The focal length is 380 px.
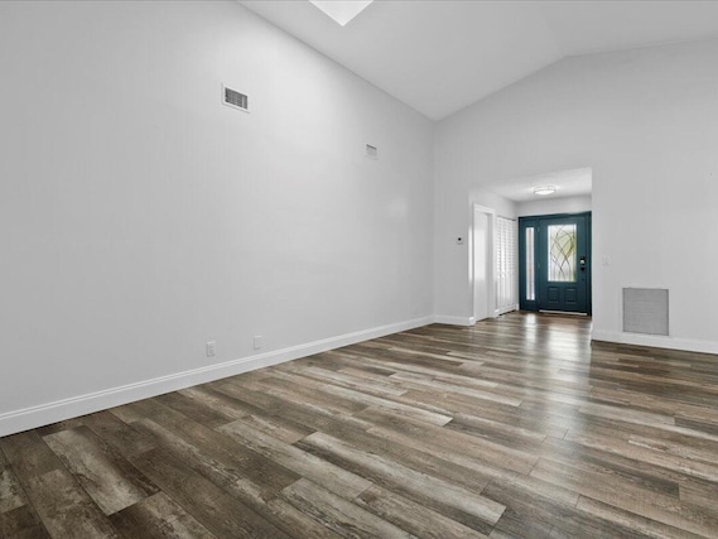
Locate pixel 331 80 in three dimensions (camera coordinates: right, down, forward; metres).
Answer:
(-0.37, -2.56, 5.18)

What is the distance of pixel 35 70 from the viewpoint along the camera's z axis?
110 inches

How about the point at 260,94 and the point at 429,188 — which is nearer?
the point at 260,94

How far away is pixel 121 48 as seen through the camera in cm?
321

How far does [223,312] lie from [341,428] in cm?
191

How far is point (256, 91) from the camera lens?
166 inches

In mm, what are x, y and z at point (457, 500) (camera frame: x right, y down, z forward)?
(472, 1102, 1809)

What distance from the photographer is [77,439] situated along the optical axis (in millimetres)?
2575

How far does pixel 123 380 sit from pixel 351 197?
3542 mm

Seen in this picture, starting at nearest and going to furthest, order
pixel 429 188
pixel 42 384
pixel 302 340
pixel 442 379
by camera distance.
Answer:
pixel 42 384, pixel 442 379, pixel 302 340, pixel 429 188

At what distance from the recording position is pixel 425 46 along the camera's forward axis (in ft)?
17.0

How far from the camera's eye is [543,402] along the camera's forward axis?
3.05 metres

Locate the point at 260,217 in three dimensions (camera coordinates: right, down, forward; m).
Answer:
(-1.09, -0.57, 4.27)

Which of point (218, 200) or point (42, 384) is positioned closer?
point (42, 384)

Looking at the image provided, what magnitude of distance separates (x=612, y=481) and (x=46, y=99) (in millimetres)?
4384

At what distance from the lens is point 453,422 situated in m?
2.71

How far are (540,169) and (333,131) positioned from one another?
133 inches

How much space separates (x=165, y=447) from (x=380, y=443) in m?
1.34

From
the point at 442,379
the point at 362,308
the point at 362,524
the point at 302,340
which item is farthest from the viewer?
the point at 362,308

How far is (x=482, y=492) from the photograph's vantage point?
1.86 metres

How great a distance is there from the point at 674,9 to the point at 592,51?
1.20m

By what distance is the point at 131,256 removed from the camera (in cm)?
329
